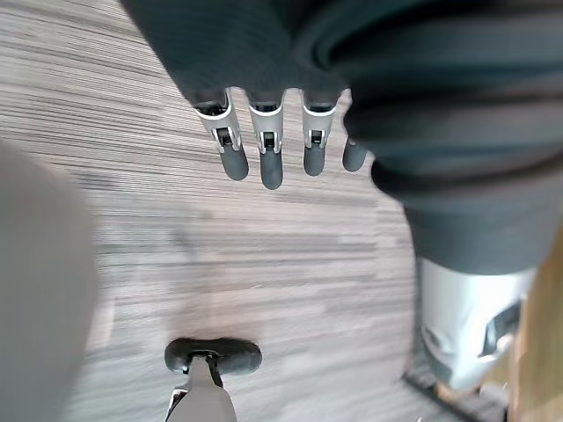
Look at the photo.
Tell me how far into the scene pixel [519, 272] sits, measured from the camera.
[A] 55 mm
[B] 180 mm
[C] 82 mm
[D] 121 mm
[C] 82 mm
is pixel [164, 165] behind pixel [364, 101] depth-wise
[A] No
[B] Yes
[B] Yes
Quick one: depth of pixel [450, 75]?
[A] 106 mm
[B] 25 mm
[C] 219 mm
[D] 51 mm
[D] 51 mm
